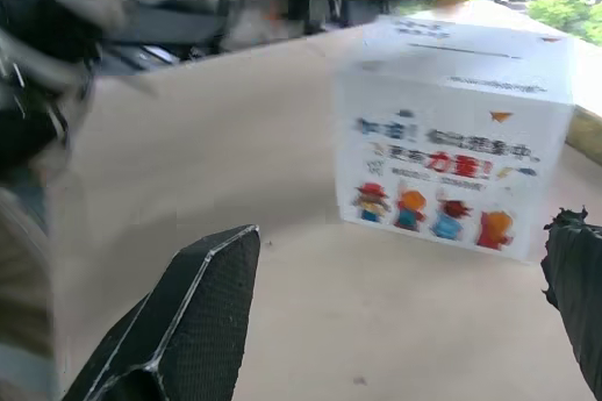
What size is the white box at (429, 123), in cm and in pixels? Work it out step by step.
Actual size ~ 15.9 cm
Edge pixels: (336, 104), (559, 151)
Apparent size = sqrt((559 - 336)**2 + (151 - 104)**2) = 228 px
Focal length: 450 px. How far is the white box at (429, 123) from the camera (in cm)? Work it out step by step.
Depth = focal length * actual size / apparent size = 450 * 15.9 / 228 = 31.4 cm
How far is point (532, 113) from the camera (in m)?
0.289
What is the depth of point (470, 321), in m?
0.324
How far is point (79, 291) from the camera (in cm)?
35.3
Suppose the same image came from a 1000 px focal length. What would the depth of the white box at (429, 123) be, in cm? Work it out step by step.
Depth = focal length * actual size / apparent size = 1000 * 15.9 / 228 = 69.7 cm
